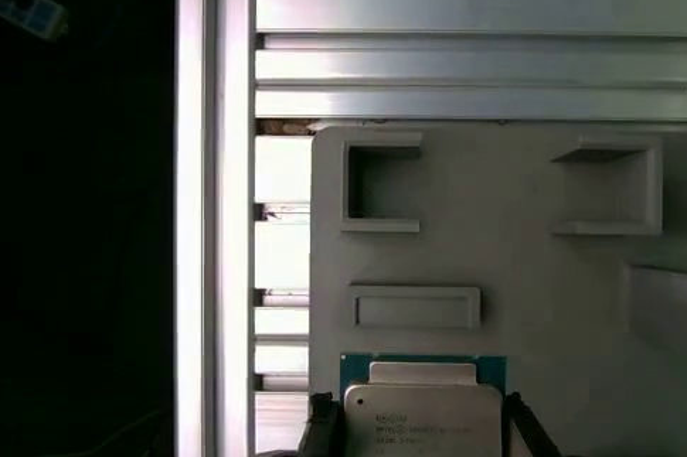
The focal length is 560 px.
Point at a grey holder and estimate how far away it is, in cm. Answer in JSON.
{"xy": [614, 173], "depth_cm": 24.7}
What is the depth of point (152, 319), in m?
1.090
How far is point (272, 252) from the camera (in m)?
0.262
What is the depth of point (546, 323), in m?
0.253
